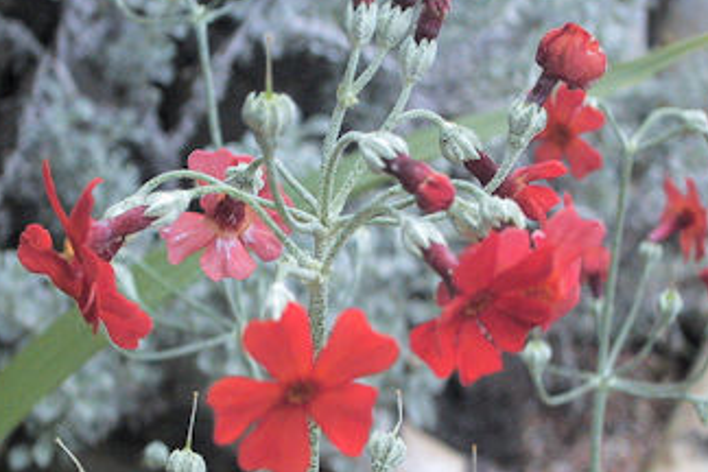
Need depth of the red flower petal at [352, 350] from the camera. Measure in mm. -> 206
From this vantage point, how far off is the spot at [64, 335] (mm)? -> 300
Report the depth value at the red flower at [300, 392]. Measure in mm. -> 209
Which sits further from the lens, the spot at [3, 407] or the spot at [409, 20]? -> spot at [3, 407]
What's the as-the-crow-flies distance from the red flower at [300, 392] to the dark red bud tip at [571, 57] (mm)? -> 63
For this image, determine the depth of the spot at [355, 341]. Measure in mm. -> 205
